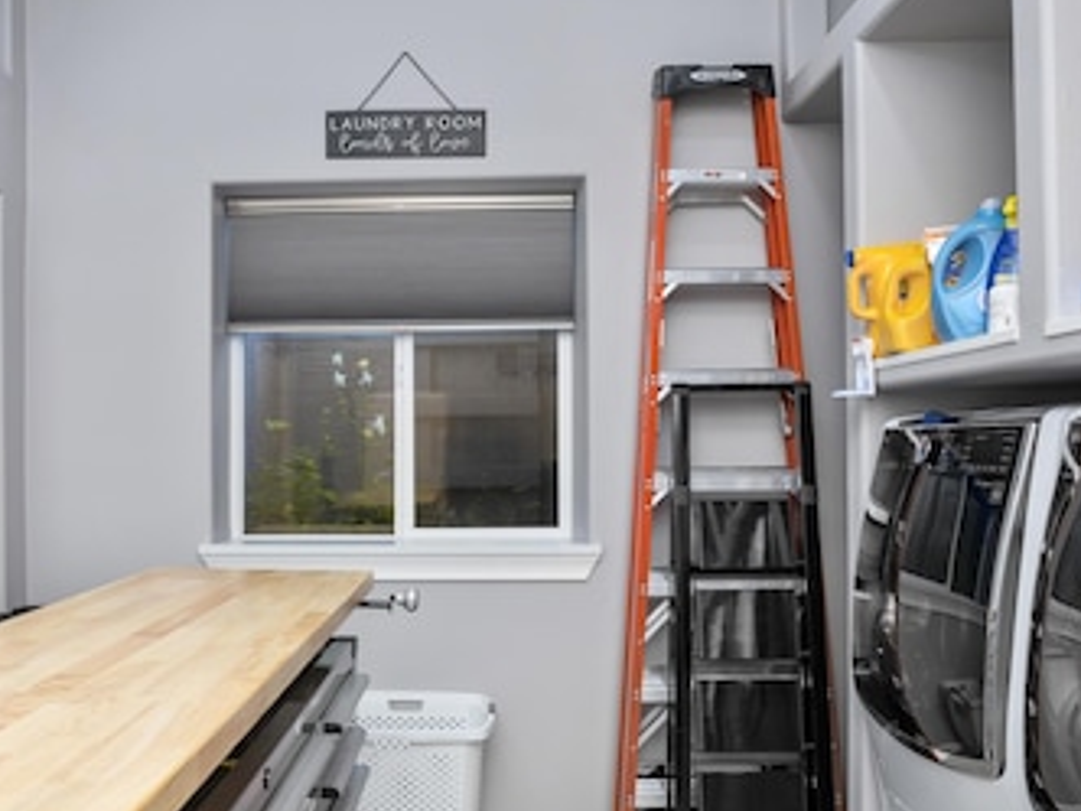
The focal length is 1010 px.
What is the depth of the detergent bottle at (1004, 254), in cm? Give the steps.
Endpoints: (1004, 196), (1000, 331)
Real span ≈ 24.1 cm
Span in the image = √((1004 - 1000)² + (331 - 196)²) = 135 px
Distance = focal length × real span / span in the image = 1010 × 24.1 / 135 = 180.3 cm
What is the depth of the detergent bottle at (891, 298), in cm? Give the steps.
Endpoints: (889, 242), (889, 356)
Real span ≈ 24.3 cm
Span in the image = 356 - 242 = 114 px
Distance = focal length × real span / span in the image = 1010 × 24.3 / 114 = 215.3 cm
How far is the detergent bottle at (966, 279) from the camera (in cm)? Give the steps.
Endpoints: (983, 201), (955, 341)
Real span ≈ 26.8 cm
Span in the image = √((983 - 955)² + (341 - 201)²) = 143 px
Distance = focal length × real span / span in the image = 1010 × 26.8 / 143 = 189.3 cm
